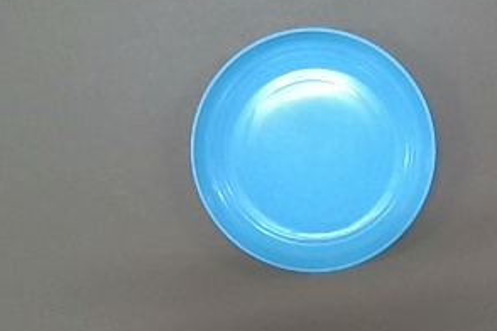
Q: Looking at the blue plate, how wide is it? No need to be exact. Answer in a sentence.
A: The true width of the blue plate is 197 mm.
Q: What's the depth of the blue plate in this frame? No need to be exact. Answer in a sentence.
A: The depth at the blue plate is 547 mm.
